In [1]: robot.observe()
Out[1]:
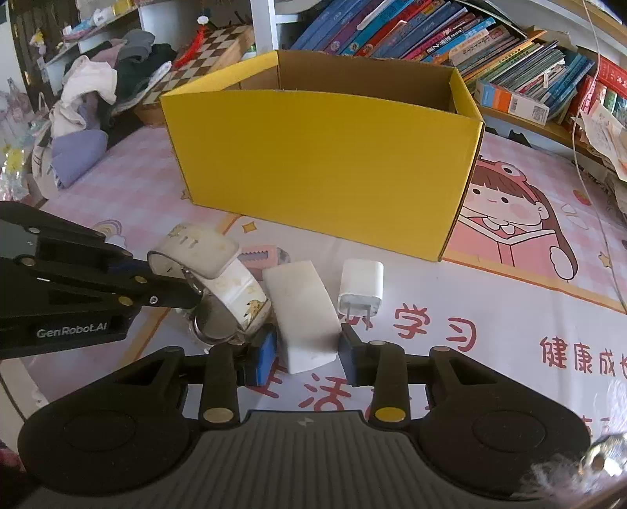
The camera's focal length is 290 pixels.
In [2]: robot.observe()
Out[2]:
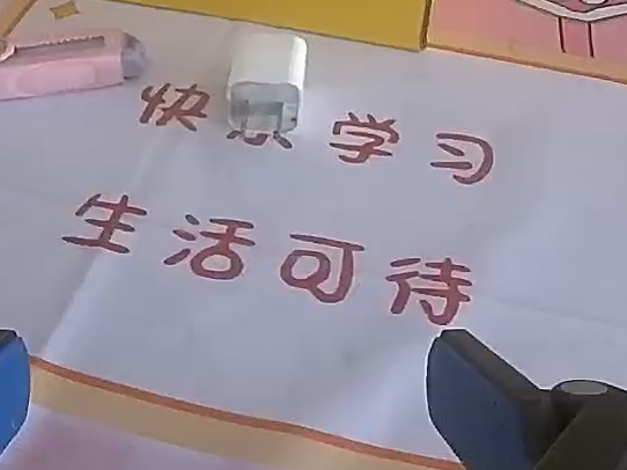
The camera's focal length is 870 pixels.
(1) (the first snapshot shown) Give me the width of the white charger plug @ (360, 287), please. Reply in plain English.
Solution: About 3 centimeters.
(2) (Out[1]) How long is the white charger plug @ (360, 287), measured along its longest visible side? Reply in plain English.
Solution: Somewhere around 4 centimeters.
